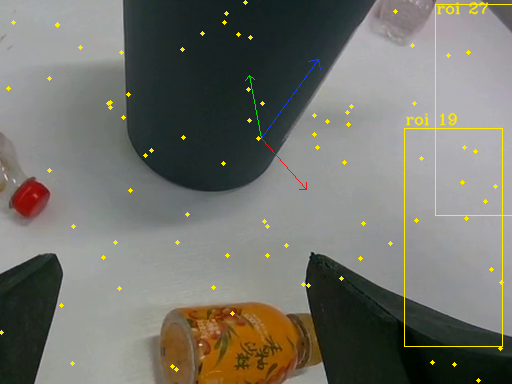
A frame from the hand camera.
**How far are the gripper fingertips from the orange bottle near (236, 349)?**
about 14.7cm

